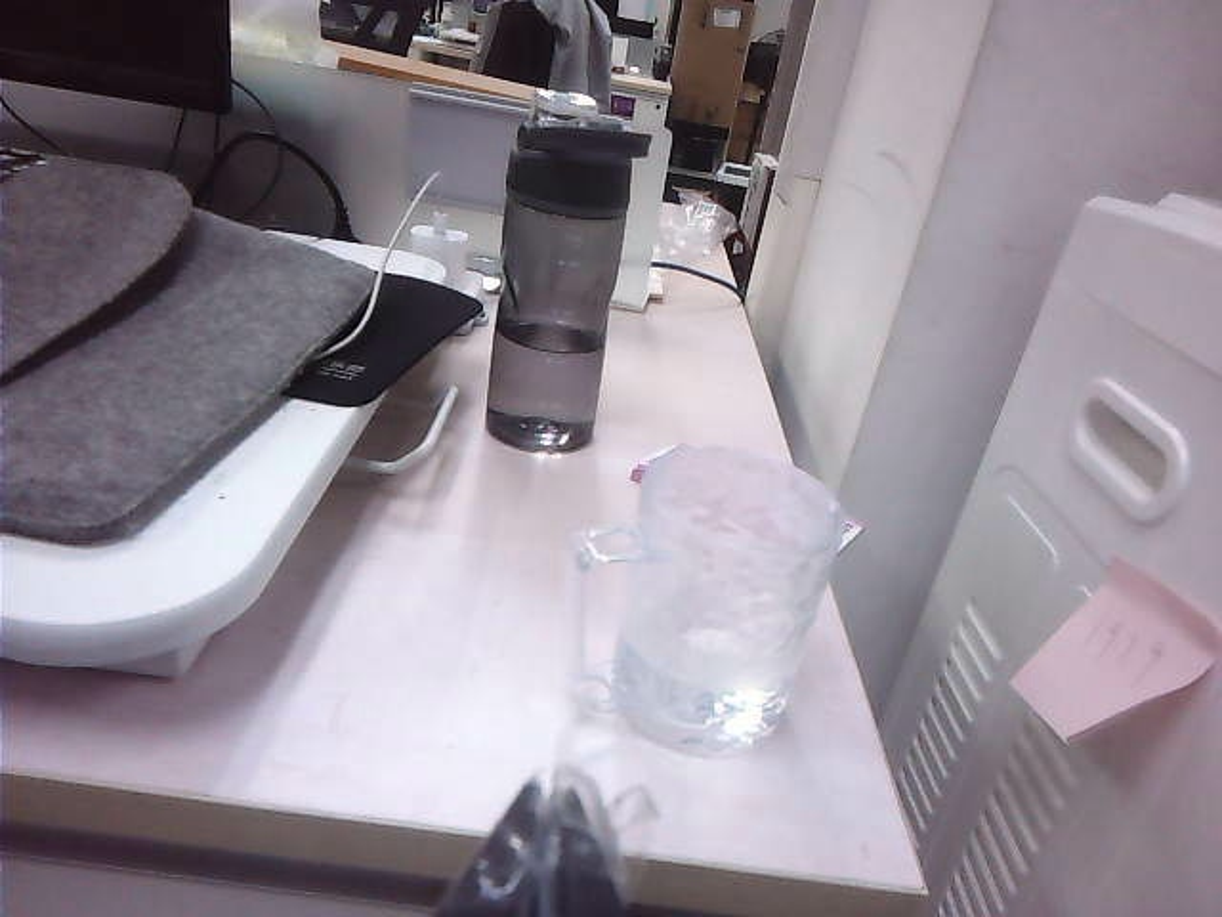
In pixel coordinates with the origin at the top-left and y increasing downward, which has the larger y value: the plastic mug or the dark grey bottle located at (554, 285)? Answer: the plastic mug
With a gradient filter shading the upper part of the frame, which of the dark grey bottle located at (554, 285) or the plastic mug receives heavier shading? Answer: the dark grey bottle
